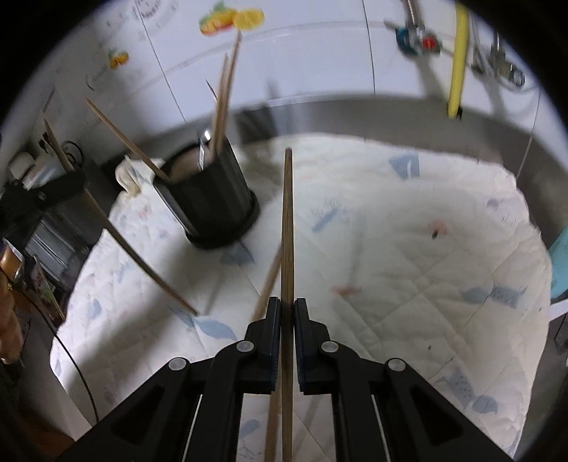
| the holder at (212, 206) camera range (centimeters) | 22.9 |
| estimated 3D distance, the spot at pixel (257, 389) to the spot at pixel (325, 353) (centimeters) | 2.9 |
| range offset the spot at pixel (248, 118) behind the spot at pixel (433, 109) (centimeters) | 8.4 |
